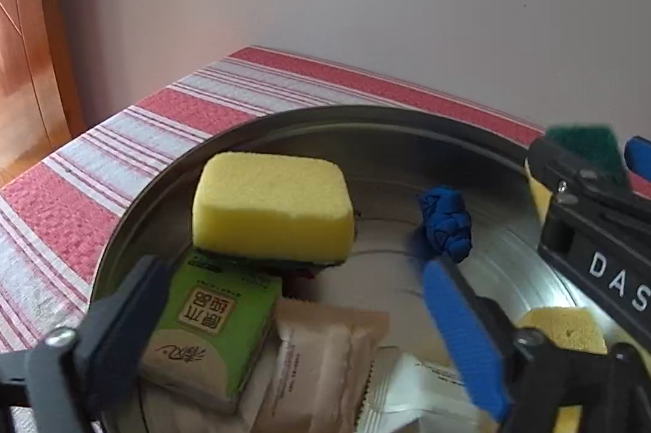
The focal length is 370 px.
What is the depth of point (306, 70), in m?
0.46
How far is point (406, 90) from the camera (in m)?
0.43
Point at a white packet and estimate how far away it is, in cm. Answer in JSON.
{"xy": [422, 409], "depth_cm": 11.4}
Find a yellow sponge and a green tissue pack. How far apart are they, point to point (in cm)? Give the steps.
Yellow sponge: at (272, 211), depth ~ 14.9 cm
Green tissue pack: at (214, 336), depth ~ 13.6 cm
Difference across the image ~ 5.5 cm
Depth difference = 14.9 - 13.6 = 1.3 cm
Distance = sqrt(difference across the image**2 + depth difference**2) = sqrt(5.5**2 + 1.3**2) = 5.7 cm
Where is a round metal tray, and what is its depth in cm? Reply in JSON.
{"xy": [159, 208], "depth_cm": 16.2}
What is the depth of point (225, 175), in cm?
16.4
